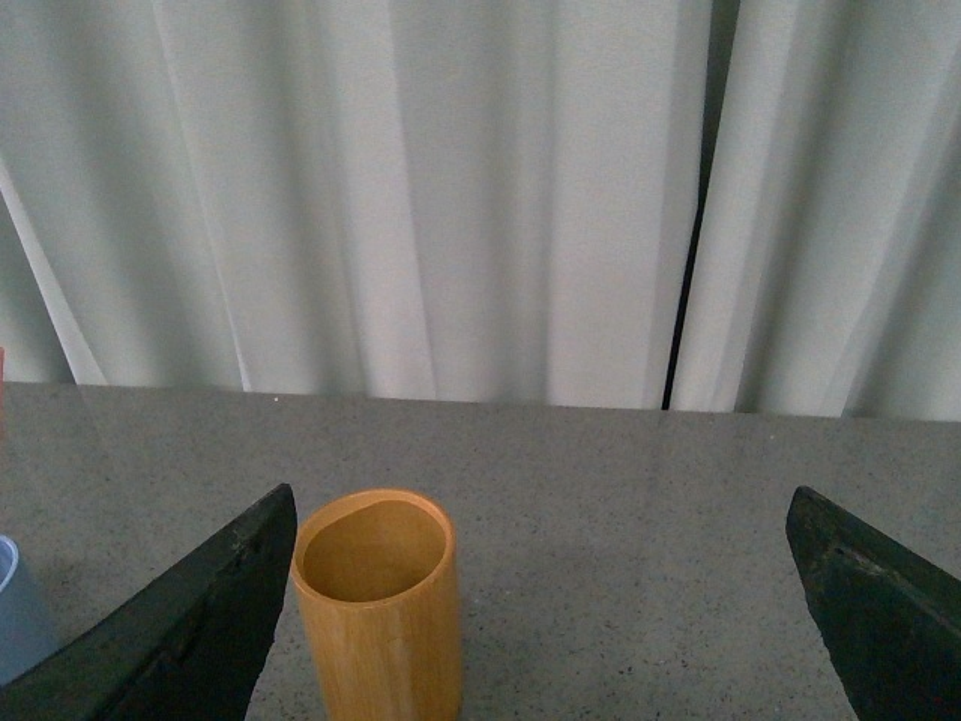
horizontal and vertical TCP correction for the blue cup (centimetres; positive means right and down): [-26, 23]
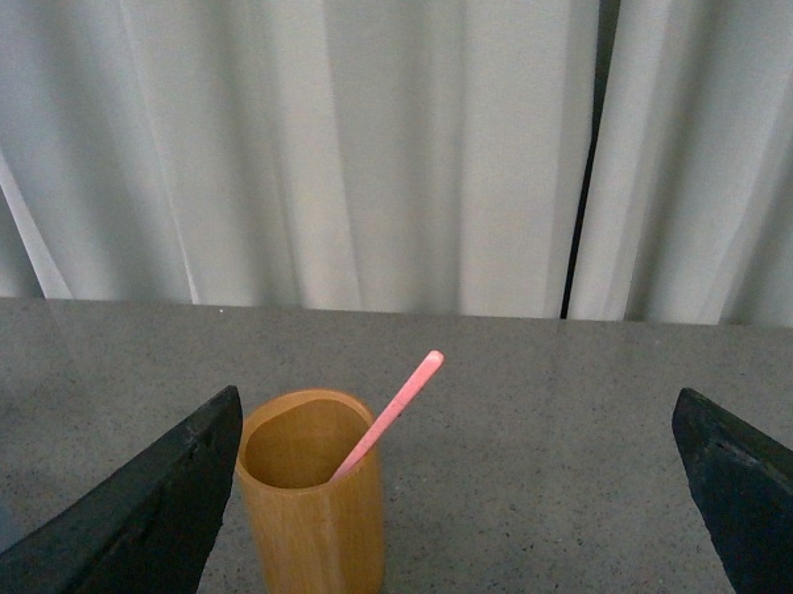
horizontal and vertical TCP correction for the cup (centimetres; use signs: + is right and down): [-5, 18]
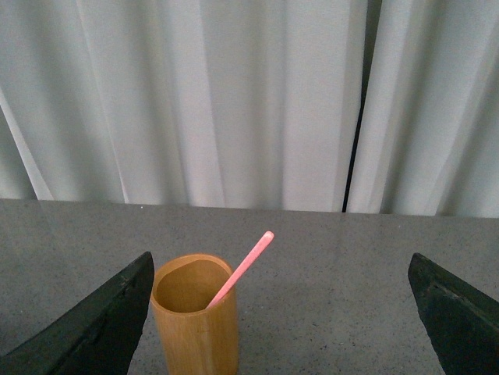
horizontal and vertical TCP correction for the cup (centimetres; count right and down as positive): [-5, 18]
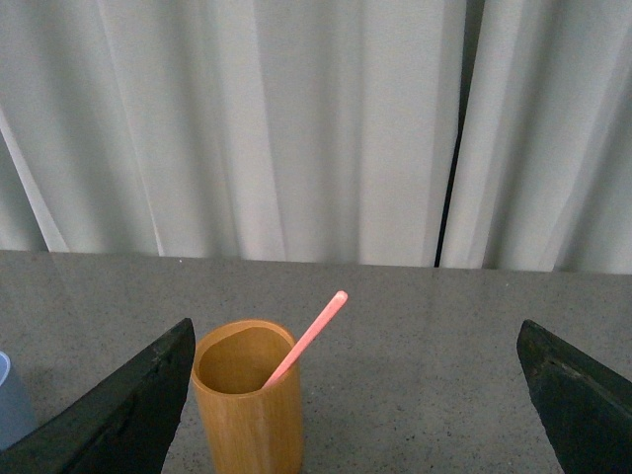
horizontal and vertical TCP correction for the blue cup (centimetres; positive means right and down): [-27, 23]
